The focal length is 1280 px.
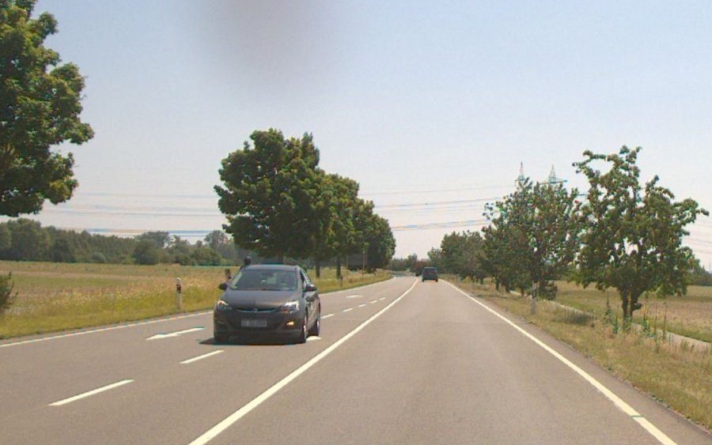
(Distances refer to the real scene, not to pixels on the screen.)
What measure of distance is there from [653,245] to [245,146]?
44870mm

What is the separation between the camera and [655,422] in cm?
1261

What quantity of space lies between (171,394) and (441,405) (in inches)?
127

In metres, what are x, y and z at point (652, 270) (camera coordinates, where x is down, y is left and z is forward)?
(1.44, -9.26, 39.30)

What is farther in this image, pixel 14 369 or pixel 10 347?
pixel 10 347

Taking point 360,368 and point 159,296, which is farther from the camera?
point 159,296

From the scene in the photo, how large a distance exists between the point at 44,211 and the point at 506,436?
2321 cm

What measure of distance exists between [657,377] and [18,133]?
18913 millimetres

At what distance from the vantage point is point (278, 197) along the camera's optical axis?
78.2 metres

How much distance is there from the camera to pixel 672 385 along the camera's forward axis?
16399mm

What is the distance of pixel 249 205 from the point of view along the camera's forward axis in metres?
77.9

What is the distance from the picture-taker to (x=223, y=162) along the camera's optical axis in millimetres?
80235

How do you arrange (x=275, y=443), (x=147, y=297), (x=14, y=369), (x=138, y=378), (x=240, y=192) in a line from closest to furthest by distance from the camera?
(x=275, y=443) → (x=138, y=378) → (x=14, y=369) → (x=147, y=297) → (x=240, y=192)

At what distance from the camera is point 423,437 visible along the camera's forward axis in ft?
37.8

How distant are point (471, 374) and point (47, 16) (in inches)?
769

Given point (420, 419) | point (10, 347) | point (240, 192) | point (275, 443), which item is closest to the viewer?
point (275, 443)

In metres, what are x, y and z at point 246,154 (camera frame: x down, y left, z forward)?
(-3.95, 6.64, 79.66)

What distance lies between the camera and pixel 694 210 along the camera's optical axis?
132 ft

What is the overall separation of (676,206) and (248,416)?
28.6 meters

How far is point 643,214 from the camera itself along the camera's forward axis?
130 feet

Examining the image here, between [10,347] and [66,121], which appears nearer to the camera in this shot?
[10,347]

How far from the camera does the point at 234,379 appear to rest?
17445 millimetres

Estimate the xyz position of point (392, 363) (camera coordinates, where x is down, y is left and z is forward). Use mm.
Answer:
(2141, -592, 20399)
